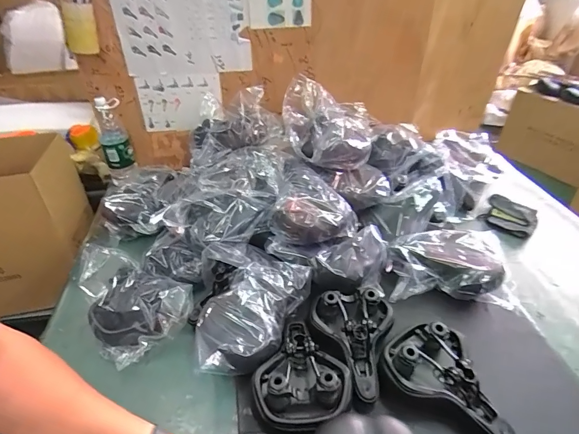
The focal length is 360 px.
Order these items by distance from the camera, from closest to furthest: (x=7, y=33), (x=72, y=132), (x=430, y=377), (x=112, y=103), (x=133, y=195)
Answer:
(x=430, y=377), (x=133, y=195), (x=112, y=103), (x=72, y=132), (x=7, y=33)

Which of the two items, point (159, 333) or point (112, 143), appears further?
point (112, 143)

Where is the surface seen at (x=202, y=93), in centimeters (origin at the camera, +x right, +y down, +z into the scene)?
(-30.0, -42.5, 124.0)

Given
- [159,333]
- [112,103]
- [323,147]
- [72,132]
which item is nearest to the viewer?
[159,333]

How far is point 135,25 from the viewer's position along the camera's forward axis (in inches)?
43.59

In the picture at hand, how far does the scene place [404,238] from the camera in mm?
912

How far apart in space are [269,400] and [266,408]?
14 millimetres

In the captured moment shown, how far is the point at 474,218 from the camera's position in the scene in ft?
3.74

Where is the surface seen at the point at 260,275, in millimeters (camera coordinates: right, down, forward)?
(-63, 128, 786)

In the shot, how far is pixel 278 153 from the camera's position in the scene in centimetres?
101.4

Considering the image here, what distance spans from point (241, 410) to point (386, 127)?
1.03 m

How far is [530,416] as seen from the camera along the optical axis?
2.282 feet

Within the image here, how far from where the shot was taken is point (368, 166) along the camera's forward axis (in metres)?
1.09

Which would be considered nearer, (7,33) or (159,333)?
(159,333)

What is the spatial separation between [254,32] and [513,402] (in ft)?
3.94

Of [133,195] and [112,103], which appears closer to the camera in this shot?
[133,195]

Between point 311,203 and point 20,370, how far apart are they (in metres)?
0.62

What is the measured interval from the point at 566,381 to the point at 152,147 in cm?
134.8

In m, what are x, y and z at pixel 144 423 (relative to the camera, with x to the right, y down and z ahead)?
(-0.202, 0.288, 0.500)

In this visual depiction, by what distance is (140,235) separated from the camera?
42.50 inches

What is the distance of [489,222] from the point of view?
1.12 metres

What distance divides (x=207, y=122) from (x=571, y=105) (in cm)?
209.4

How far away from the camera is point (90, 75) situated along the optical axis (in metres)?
1.15
